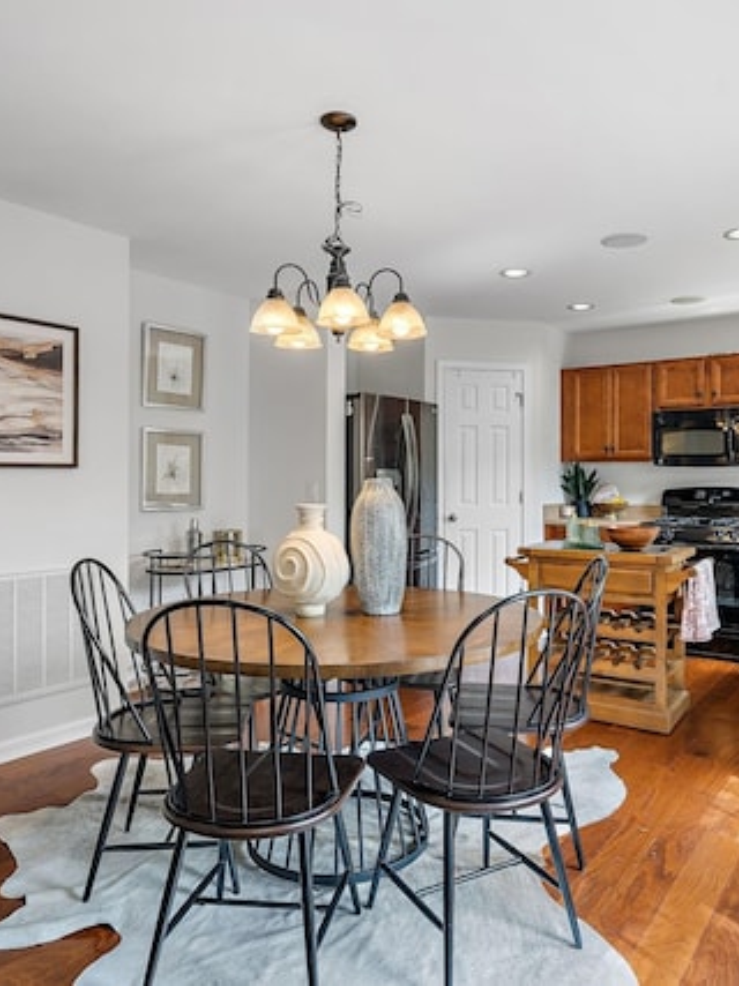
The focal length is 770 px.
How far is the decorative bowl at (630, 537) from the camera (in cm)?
363.0
